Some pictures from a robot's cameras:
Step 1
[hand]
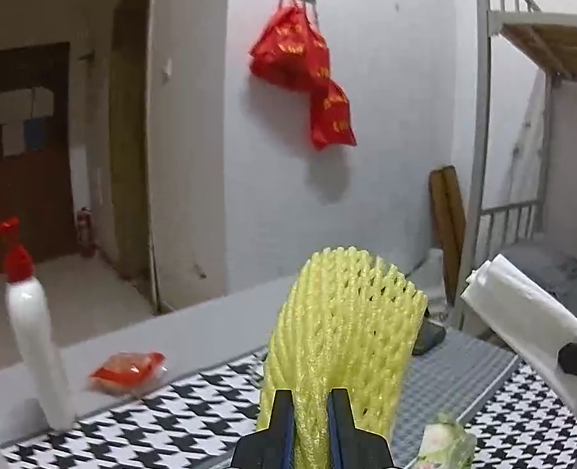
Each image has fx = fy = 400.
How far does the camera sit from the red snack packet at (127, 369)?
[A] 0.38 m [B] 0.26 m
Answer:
[A]
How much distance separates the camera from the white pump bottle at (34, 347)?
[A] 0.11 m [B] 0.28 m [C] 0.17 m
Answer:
[B]
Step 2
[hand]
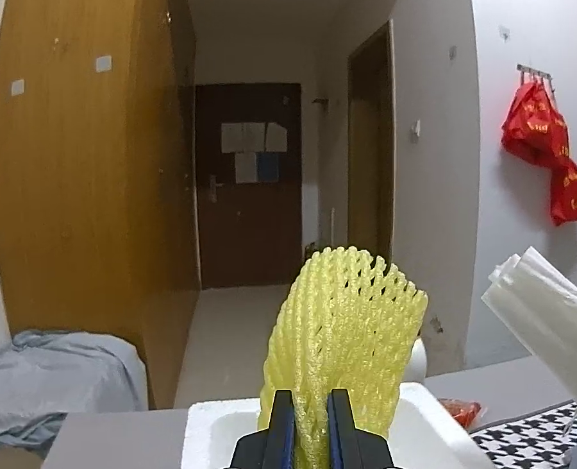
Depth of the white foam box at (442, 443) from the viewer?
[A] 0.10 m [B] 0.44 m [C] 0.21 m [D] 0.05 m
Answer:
[C]
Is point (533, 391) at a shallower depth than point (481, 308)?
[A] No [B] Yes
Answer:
[B]
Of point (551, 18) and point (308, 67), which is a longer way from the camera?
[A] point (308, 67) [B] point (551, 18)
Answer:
[A]
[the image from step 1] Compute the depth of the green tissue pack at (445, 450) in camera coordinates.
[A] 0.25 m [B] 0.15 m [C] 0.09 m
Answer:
[A]
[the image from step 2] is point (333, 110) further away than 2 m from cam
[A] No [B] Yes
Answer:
[B]
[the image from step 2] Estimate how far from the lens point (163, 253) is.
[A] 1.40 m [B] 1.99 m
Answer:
[B]
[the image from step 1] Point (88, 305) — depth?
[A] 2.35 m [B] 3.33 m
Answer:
[A]
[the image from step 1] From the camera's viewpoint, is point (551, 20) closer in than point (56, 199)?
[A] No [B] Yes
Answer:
[B]
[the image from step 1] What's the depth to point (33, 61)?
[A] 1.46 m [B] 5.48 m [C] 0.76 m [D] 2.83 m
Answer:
[D]
